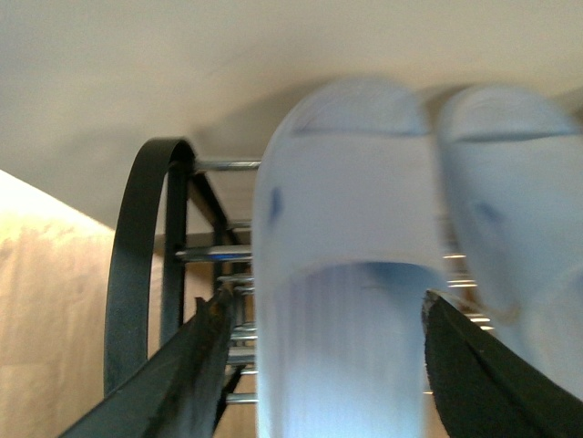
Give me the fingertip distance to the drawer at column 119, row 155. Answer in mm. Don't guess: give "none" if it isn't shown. none
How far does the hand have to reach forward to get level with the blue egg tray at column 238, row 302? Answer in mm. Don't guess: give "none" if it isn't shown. none
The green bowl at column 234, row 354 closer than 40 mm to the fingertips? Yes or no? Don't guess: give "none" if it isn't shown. none
